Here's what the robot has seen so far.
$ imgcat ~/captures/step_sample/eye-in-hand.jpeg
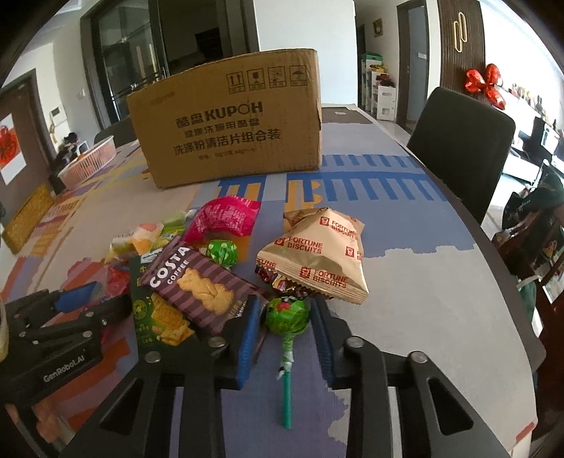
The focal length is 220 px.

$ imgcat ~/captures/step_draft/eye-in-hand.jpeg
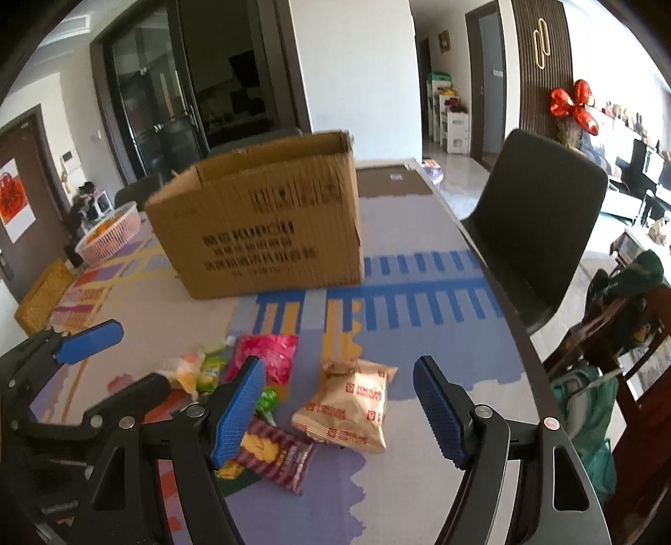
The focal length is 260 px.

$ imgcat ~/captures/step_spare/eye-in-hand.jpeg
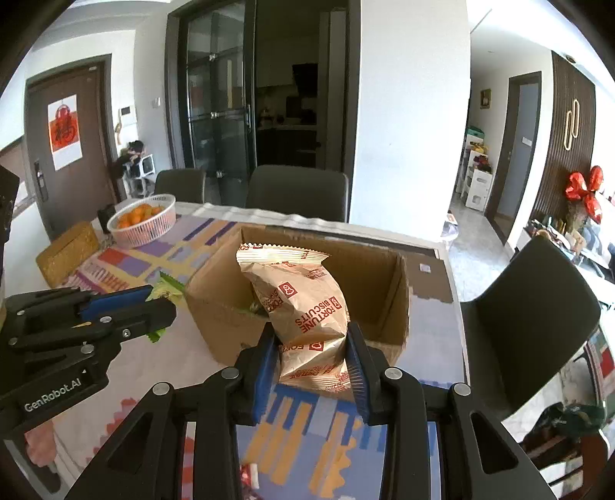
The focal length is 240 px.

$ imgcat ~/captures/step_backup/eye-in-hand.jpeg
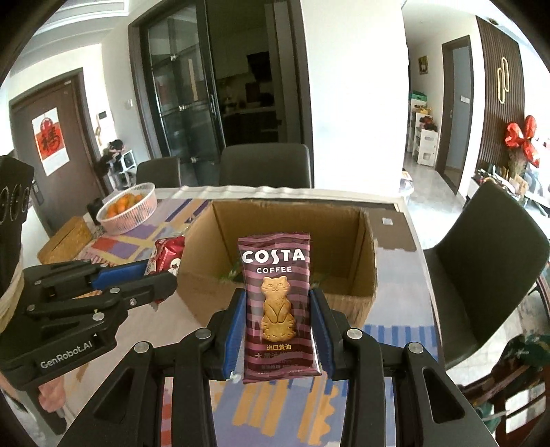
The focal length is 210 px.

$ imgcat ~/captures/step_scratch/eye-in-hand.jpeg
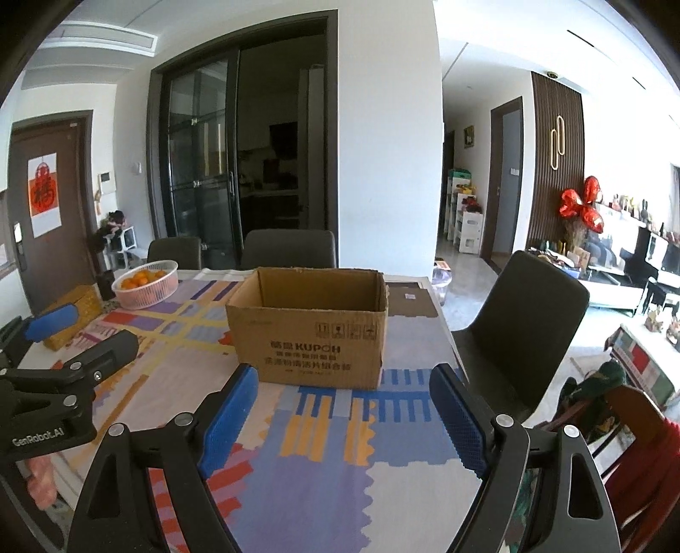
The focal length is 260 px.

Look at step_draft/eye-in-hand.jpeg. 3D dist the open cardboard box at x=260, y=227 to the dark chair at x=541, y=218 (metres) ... 0.617
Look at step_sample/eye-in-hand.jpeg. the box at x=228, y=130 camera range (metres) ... 0.215
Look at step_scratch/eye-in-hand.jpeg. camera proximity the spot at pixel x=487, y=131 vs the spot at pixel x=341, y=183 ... spot at pixel x=341, y=183
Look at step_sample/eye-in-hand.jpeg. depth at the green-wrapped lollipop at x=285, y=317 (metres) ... 0.109
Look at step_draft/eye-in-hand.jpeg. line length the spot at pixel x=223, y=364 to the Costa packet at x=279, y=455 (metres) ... 0.113
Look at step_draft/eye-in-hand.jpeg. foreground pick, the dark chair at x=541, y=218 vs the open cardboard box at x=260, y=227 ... open cardboard box
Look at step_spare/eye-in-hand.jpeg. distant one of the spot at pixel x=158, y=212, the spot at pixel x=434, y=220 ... spot at pixel x=434, y=220
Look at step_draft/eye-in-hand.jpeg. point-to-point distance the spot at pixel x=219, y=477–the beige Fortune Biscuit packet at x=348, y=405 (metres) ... 0.125
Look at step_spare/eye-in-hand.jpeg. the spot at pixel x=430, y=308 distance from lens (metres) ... 0.409
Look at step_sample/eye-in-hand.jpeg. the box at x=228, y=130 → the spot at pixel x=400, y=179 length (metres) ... 0.213
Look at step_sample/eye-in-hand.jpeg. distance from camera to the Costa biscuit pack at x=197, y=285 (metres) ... 0.124
